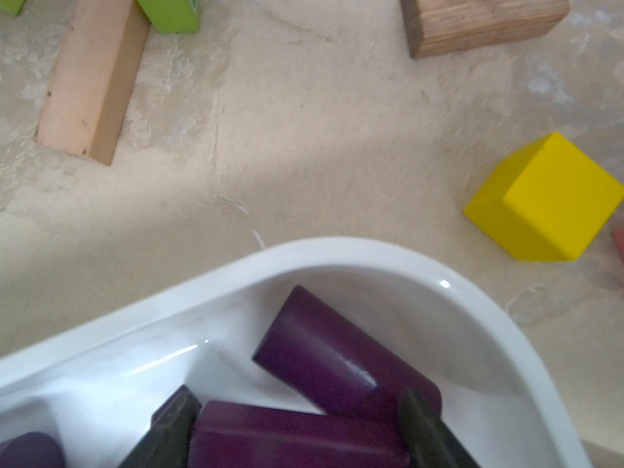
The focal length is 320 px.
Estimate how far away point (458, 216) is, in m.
0.137
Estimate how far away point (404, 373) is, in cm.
10.1
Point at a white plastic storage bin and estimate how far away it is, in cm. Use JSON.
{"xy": [83, 386], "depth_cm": 13.6}
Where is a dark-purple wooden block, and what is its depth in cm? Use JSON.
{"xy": [276, 465], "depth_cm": 7.9}
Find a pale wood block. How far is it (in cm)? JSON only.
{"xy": [93, 78], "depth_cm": 13.2}
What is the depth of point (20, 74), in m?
0.149
